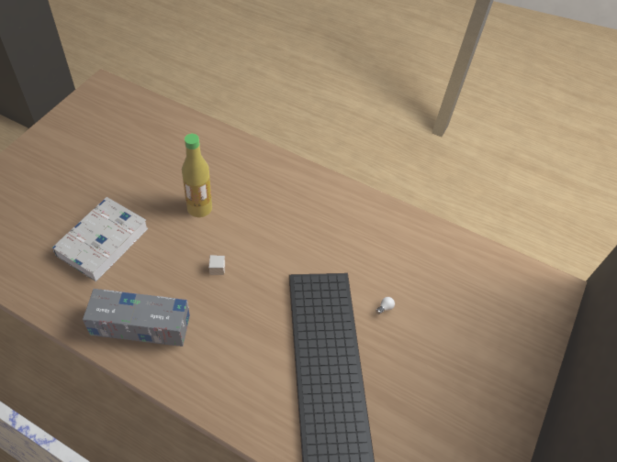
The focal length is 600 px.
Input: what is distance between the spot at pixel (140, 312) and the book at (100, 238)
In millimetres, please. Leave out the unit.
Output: 236
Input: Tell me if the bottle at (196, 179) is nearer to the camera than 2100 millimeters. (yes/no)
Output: yes
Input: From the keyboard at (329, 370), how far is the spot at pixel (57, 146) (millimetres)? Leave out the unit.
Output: 899
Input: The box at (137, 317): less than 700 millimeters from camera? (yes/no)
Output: no
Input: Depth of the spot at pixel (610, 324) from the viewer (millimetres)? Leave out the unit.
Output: 1060
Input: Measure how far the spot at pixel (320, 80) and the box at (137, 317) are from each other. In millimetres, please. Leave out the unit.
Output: 1834
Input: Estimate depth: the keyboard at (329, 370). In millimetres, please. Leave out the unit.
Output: 1186
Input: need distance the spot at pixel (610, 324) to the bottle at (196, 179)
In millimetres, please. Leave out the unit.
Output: 840
